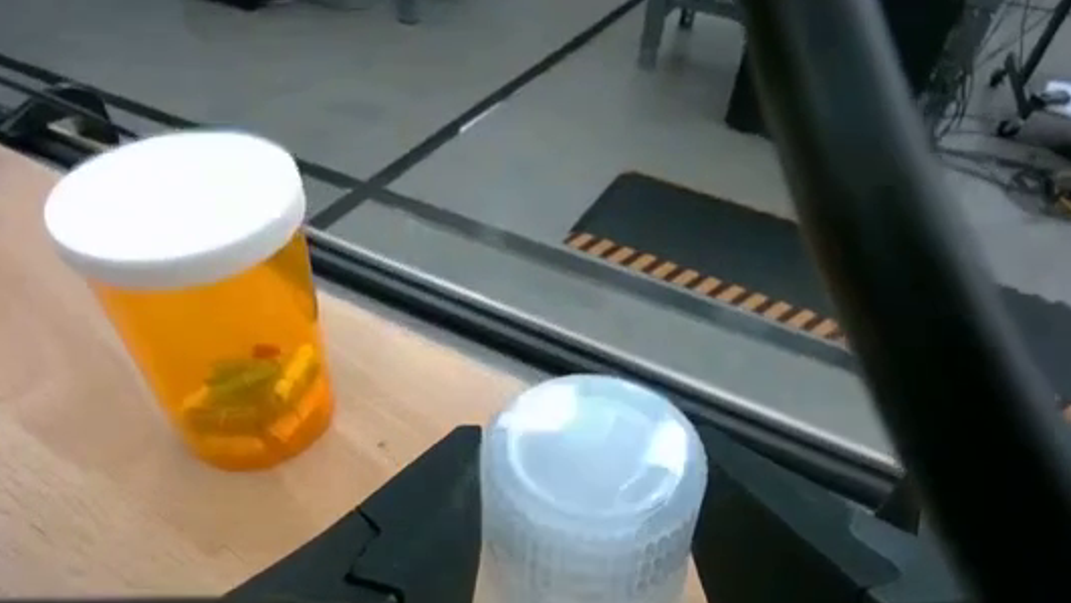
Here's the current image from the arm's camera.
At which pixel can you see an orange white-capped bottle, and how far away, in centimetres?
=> 206,295, 12.1 centimetres
